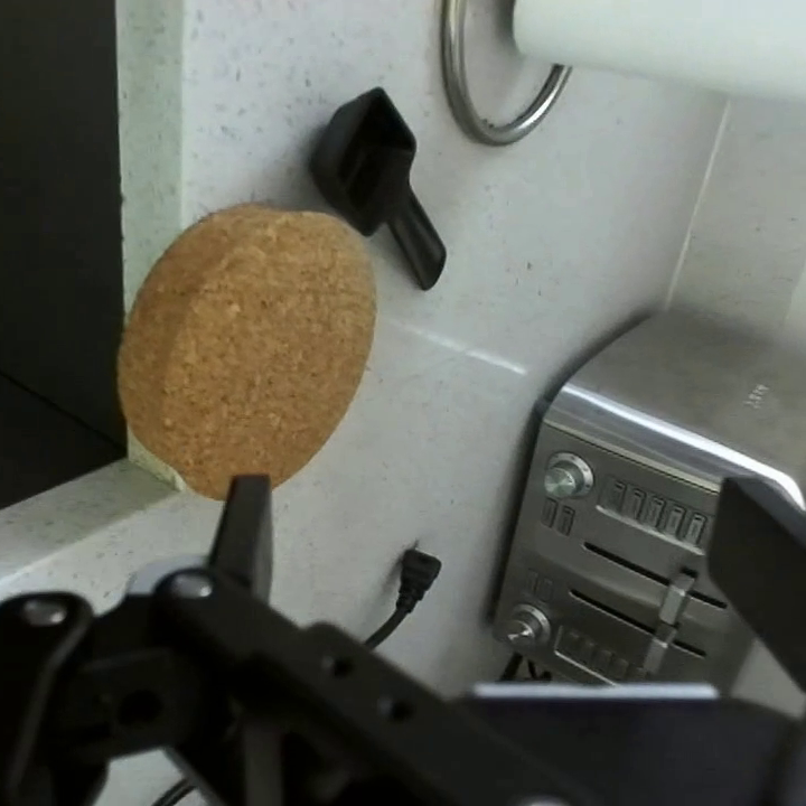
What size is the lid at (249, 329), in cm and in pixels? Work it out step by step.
True size ≈ 10.7 cm
Edge pixels: (209, 498), (279, 208)
Apparent size = √((279 - 209)² + (498 - 208)²) = 298 px
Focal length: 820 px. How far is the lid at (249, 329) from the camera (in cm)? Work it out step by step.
Depth = focal length · true size / apparent size = 820 · 10.7 / 298 = 29.4 cm
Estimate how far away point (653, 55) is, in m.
0.345
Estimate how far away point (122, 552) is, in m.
0.323
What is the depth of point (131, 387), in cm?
28.3
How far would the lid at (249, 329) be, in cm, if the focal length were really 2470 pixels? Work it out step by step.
Depth = focal length · true size / apparent size = 2470 · 10.7 / 298 = 88.7 cm
